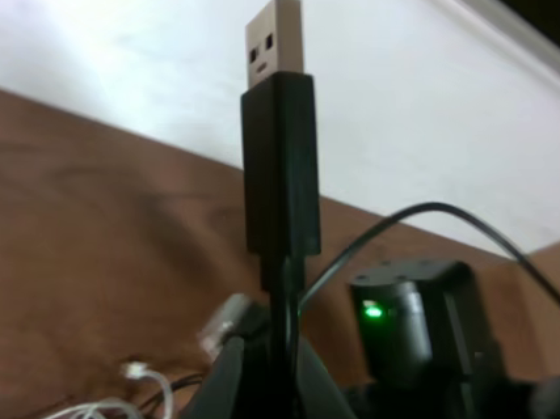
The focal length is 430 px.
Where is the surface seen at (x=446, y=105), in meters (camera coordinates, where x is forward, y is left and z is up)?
(0.577, -0.223, 0.140)

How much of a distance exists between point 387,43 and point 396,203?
1.206 feet

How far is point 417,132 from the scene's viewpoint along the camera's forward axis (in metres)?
0.625

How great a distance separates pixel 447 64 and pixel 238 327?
428mm

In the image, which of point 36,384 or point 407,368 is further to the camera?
point 36,384

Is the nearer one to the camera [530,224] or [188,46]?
[188,46]

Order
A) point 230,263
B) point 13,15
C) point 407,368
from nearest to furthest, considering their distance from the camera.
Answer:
point 407,368
point 13,15
point 230,263

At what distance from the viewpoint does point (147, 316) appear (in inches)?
19.32

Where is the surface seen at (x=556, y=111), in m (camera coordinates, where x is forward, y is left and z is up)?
(0.600, -0.385, 0.136)

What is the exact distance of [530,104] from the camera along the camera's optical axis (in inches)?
22.98

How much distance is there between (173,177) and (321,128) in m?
0.220

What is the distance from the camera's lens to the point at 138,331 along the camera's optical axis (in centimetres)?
47.7

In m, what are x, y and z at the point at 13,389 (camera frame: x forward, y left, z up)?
(0.389, 0.250, -0.169)

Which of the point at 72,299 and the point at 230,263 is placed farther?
the point at 230,263

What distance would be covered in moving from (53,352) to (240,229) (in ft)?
0.949

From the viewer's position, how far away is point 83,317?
451mm

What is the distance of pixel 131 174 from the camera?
1.848 ft

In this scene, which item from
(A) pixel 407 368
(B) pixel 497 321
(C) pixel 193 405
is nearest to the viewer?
(C) pixel 193 405

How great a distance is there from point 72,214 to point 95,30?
208mm

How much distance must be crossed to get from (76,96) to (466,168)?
0.595 m

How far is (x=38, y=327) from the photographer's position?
42.3 centimetres

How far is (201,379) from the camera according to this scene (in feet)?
1.619

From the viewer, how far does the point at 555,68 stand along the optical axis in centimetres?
55.2
